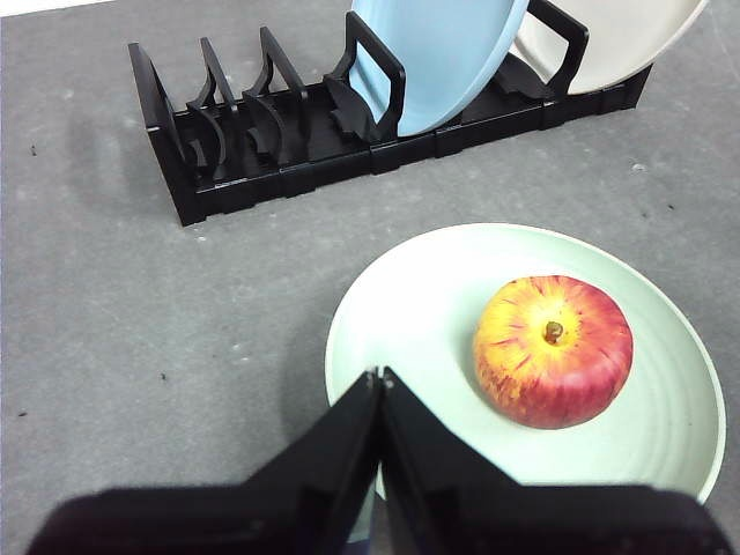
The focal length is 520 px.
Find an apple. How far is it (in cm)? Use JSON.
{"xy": [553, 349], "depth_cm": 24.5}
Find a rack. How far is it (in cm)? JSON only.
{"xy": [290, 162], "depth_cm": 38.6}
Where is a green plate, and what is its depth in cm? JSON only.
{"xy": [404, 311], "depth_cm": 31.5}
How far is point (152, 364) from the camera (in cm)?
29.9
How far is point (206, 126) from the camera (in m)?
0.407
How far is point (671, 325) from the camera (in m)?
0.289
